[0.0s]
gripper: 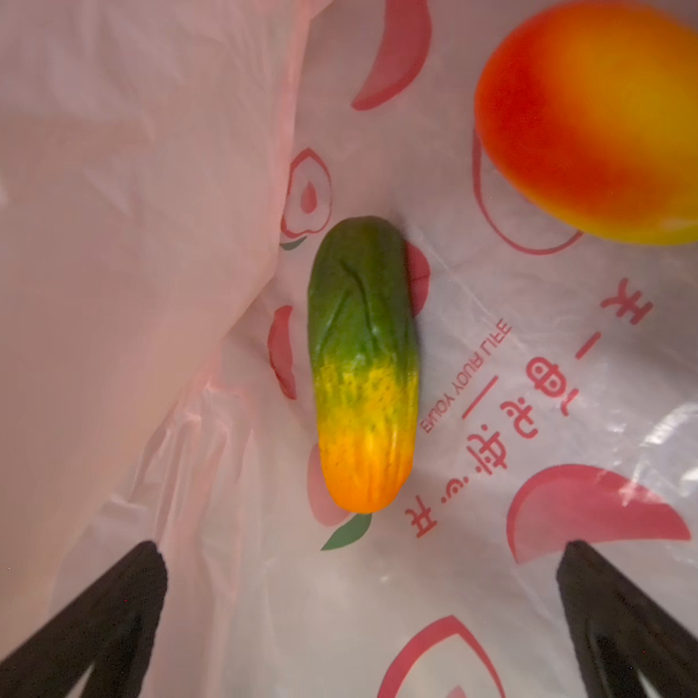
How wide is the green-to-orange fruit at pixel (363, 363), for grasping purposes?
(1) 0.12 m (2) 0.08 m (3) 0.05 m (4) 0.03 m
(3)

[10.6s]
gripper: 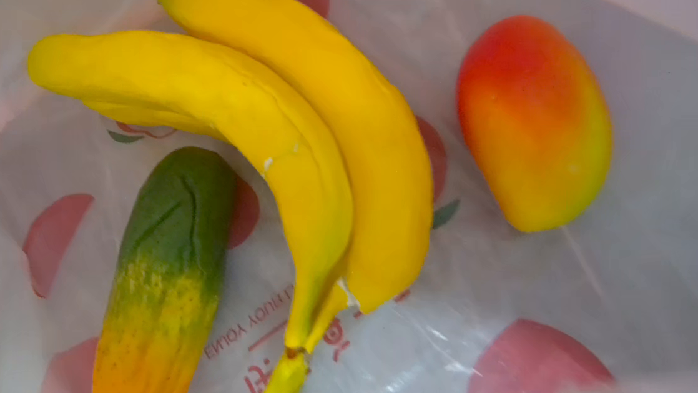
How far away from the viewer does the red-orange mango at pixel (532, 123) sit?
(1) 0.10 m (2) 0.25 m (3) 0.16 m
(3)

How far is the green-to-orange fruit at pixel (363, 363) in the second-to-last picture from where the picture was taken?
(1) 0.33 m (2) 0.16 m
(2)

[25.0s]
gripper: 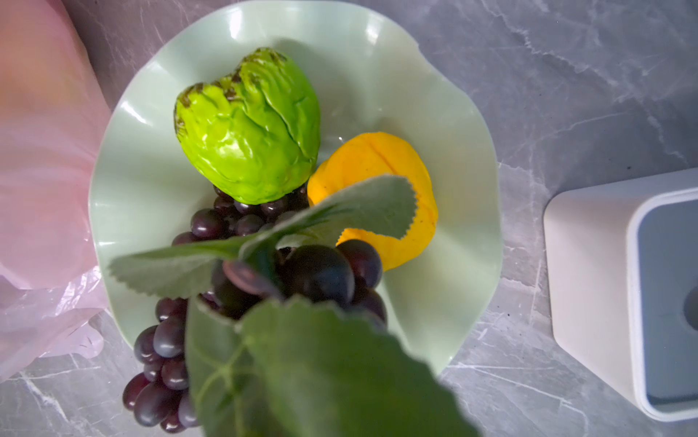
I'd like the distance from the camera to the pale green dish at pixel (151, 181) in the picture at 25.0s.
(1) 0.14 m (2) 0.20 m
(1)

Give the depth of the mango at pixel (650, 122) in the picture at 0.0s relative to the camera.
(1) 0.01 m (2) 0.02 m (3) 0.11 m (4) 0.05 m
(3)

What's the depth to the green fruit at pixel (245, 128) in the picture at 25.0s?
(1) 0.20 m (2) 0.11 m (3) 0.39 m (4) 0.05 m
(2)

